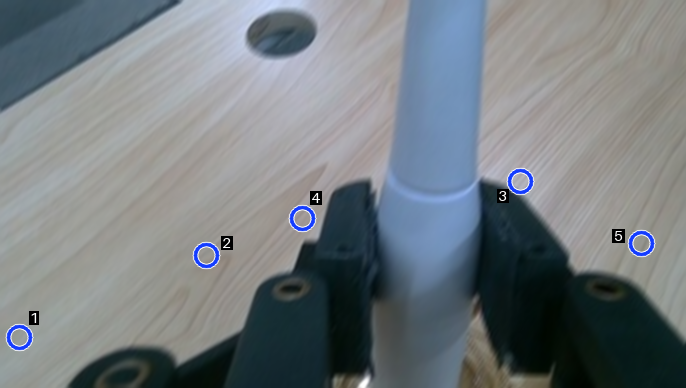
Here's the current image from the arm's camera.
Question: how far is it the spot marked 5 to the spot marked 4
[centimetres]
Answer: about 17.7 centimeters

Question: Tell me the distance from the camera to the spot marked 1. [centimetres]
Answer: about 22.2 centimeters

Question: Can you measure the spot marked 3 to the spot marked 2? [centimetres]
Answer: about 17.4 centimeters

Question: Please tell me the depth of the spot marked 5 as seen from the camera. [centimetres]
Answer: about 21.7 centimeters

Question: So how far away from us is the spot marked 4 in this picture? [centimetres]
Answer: about 24.2 centimeters

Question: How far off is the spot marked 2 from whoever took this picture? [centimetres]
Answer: about 23.6 centimeters

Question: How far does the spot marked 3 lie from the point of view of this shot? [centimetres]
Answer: about 24.2 centimeters

